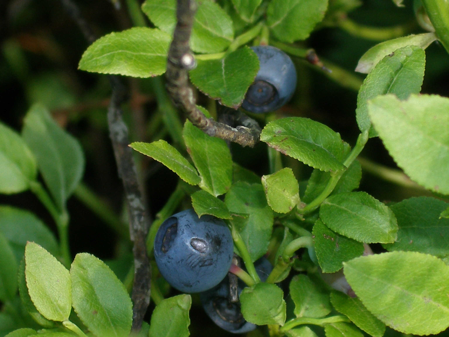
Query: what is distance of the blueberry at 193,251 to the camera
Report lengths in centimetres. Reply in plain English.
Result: From where the picture was taken, the blueberry at 193,251 is about 6.3 centimetres away.
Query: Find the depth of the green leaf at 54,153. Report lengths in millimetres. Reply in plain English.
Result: The distance between the lens and the green leaf at 54,153 is 87 millimetres.
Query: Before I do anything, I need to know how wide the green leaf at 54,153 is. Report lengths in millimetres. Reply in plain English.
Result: The real-world width of the green leaf at 54,153 is close to 5 millimetres.
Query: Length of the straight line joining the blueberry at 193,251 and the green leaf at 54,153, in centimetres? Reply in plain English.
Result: The green leaf at 54,153 lies at a distance from the blueberry at 193,251 of about 3.1 centimetres.
